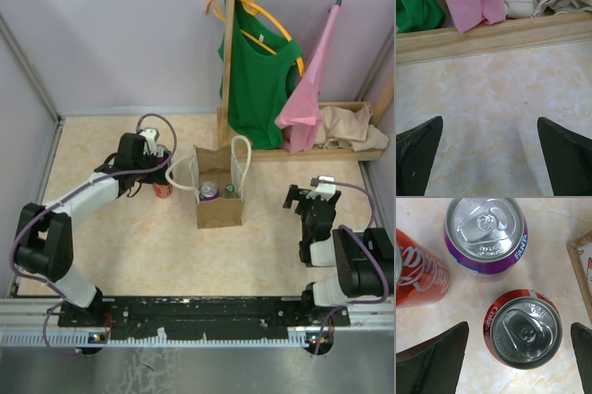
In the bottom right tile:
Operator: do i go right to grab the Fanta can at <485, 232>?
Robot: no
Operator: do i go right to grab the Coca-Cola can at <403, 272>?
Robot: no
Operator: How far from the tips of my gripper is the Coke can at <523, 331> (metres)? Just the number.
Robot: 0.020
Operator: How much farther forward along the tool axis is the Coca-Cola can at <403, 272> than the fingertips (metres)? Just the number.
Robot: 0.011
